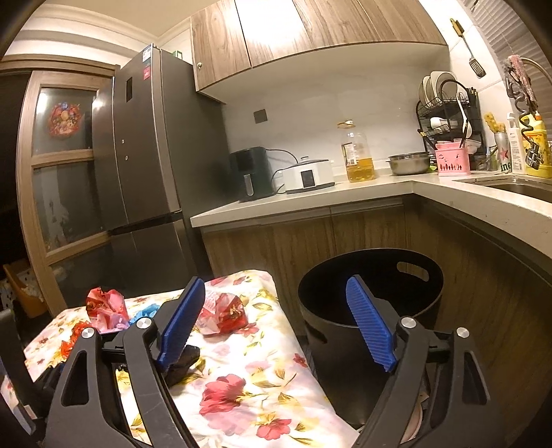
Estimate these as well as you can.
[request] Determine whether the air fryer at (249, 174) is positioned at a distance of less than 0.79 metres from the camera.
[reply] Nope.
[request] At what distance from the camera does the tall dark refrigerator at (145, 165) appear, in metres?
[reply] 0.839
[request] Guess how far point (300, 133) is from the lens. Give it in metres.
[reply] 1.275
[request] If I'm looking through this camera, how far away is point (204, 381), in metres?
[reply] 0.223
[request] What's the depth to the rice cooker at (308, 175), in metres?
[reply] 1.011
[request] Which is farther from the spot the photo was taken from, the pale L-shaped desk at (310, 200) or point (178, 309)?
[reply] pale L-shaped desk at (310, 200)
[request] Note to self: check how much farther point (154, 304) is from the camera than point (393, 289). Give it in metres.
[reply] 0.059
